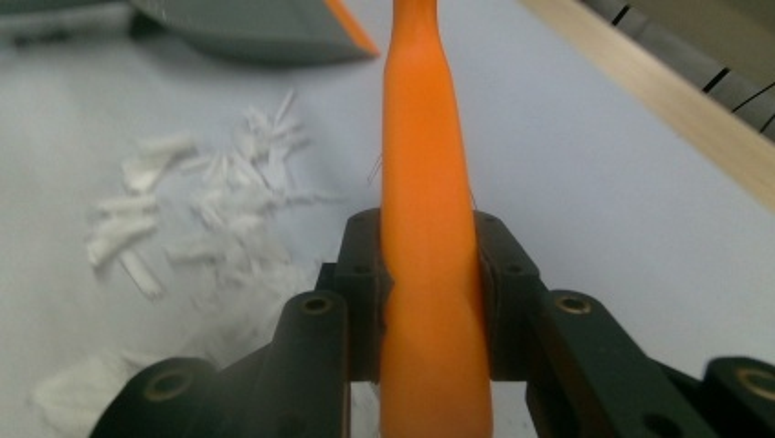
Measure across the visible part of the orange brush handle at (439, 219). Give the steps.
True size ≈ 2.0 cm
Opposite edges: (382, 219), (472, 219)
Size in pixels = 472 - 382 = 90 px
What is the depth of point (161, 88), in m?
0.249
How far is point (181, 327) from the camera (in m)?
0.168
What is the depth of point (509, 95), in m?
0.278
